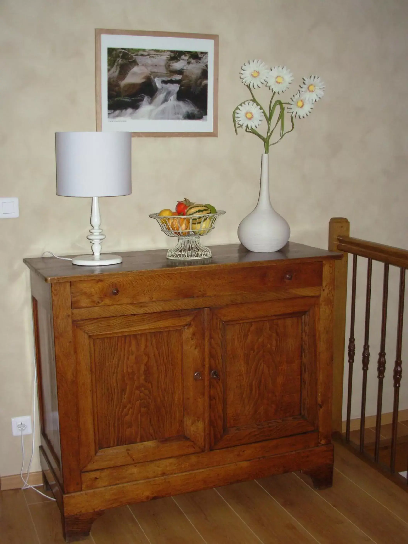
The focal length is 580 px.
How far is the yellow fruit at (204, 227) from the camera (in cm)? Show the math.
Endpoints: (202, 219), (202, 234)
True span ≈ 6.3 cm
Span in pixels = 234 - 219 = 15 px
Distance = focal length * true span / span in pixels = 580 * 6.3 / 15 = 243.6 cm
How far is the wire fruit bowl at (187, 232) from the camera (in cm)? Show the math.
Endpoints: (148, 215), (225, 213)
True span ≈ 30.2 cm
Span in pixels = sqrt((225 - 148)^2 + (215 - 213)^2) = 77 px
Distance = focal length * true span / span in pixels = 580 * 30.2 / 77 = 227.5 cm
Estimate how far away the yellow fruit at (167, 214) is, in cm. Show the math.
Endpoints: (158, 213), (171, 222)
True span ≈ 6.3 cm
Span in pixels = sqrt((171 - 158)^2 + (222 - 213)^2) = 16 px
Distance = focal length * true span / span in pixels = 580 * 6.3 / 16 = 228.4 cm
